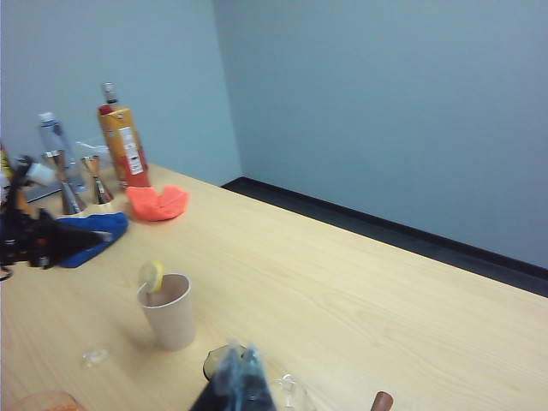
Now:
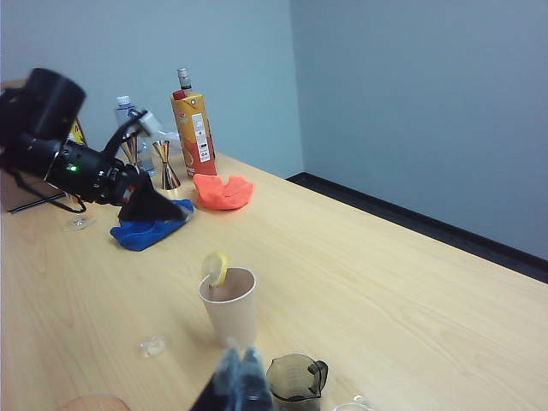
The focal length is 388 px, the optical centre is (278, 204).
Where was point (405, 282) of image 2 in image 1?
[327, 272]
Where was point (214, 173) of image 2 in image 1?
[147, 185]
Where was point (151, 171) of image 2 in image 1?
[81, 187]
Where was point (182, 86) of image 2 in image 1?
[108, 100]
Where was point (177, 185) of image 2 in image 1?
[110, 199]
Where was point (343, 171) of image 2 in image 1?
[279, 174]
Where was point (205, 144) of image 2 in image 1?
[136, 156]
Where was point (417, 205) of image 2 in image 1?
[348, 202]
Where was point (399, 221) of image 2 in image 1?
[333, 218]
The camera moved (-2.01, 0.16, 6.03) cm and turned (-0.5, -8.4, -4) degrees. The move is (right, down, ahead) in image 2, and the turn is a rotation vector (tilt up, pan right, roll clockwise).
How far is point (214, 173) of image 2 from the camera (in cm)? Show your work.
Same point in image 1: (147, 185)
Lens distortion: small
Without the rotation = (147, 185) rotated by (0.5, 8.4, 4) degrees = (209, 176)
Parallax in x = 209 − 214 = -5 px, too small to triangulate
Estimated depth ≈ 112.2 cm
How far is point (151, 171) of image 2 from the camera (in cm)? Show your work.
Same point in image 1: (81, 187)
Lens distortion: small
Without the rotation = (81, 187) rotated by (0.5, 8.4, 4) degrees = (150, 174)
Parallax in y = 174 − 171 = 3 px, too small to triangulate
Estimated depth ≈ 115.9 cm
